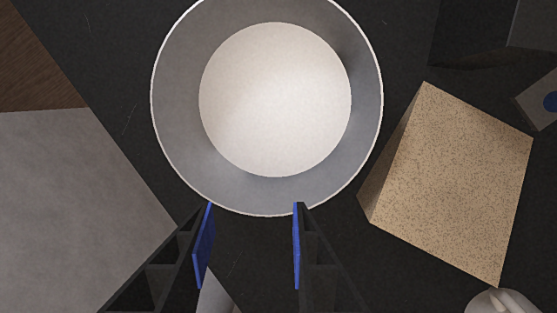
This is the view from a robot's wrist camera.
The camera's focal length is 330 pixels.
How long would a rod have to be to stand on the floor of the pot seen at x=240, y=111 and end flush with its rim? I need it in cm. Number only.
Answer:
8.1
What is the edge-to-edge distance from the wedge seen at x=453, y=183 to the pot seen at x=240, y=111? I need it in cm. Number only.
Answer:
3.2
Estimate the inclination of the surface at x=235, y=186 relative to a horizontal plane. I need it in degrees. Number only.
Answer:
83
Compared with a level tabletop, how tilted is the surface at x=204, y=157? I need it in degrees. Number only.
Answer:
80
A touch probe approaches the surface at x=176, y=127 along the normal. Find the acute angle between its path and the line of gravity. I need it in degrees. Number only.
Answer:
86
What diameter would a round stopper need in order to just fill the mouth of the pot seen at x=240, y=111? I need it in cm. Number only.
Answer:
17.1
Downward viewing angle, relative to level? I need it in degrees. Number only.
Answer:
78
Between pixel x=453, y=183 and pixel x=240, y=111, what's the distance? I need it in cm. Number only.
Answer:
20.7
